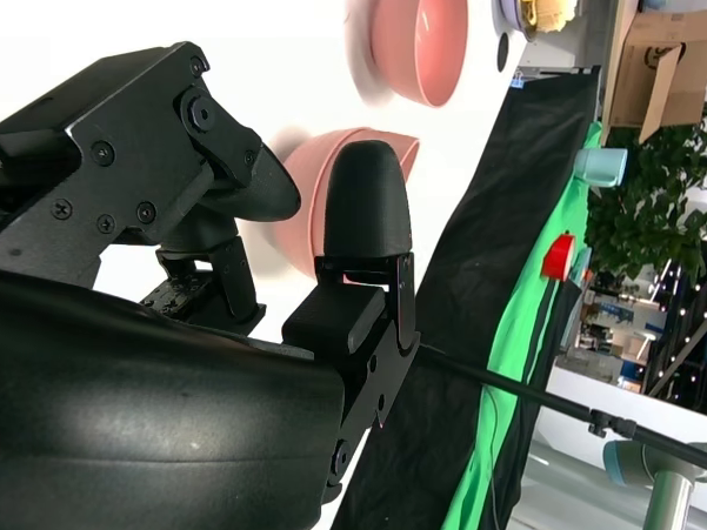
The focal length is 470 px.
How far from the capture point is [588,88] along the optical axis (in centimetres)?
100.0

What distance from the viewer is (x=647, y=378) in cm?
717.7

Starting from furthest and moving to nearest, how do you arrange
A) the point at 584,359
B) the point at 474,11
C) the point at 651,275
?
1. the point at 584,359
2. the point at 651,275
3. the point at 474,11

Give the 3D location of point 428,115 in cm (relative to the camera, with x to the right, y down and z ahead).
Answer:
(8.8, -17.4, 54.1)

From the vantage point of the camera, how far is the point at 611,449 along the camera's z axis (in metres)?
1.21

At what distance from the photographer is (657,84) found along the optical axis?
5.448ft

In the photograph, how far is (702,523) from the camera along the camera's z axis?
1.32 meters

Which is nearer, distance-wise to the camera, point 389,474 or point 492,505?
point 389,474

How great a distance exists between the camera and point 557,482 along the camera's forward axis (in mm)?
1447

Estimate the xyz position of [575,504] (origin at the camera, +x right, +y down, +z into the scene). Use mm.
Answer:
(713, 771, 1469)

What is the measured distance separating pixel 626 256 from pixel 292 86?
144.17 inches

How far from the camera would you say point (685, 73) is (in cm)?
176.3

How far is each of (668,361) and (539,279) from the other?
7.45m

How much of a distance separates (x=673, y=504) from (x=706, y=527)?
1.551 ft

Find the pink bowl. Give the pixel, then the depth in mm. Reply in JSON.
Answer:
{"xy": [415, 39], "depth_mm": 352}

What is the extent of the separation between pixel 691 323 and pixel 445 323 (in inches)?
274.23

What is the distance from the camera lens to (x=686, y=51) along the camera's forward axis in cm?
170.6

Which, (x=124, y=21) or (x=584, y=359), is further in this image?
(x=584, y=359)
